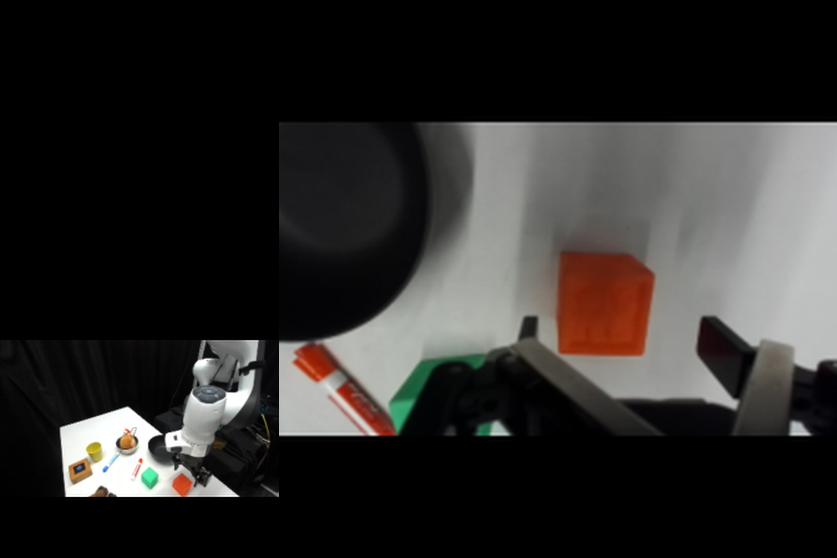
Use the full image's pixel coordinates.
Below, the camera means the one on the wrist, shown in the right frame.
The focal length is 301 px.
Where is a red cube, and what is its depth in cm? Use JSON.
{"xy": [606, 302], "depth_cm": 17.5}
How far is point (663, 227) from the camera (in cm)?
21.6
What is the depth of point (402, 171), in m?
0.20
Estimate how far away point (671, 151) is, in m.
0.20
